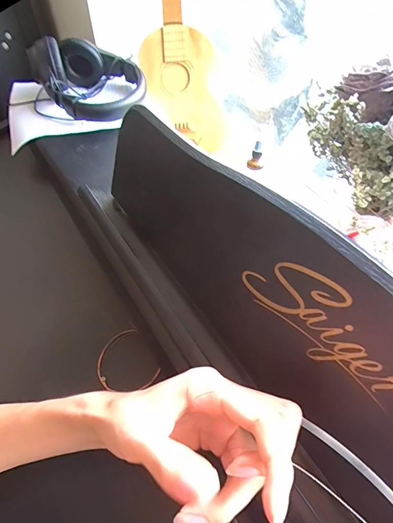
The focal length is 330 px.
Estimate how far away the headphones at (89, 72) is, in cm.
58.9
